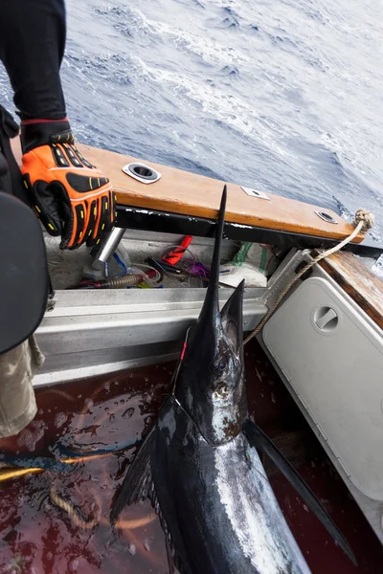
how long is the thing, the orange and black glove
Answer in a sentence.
I'd guess 24.9 centimetres.

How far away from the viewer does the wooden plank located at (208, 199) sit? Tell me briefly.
107.2 centimetres.

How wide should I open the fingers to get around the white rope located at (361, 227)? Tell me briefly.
Maybe 1.4 centimetres.

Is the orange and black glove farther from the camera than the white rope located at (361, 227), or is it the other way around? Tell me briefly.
The white rope, I'd say.

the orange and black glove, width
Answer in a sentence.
My estimate is 13.0 centimetres.

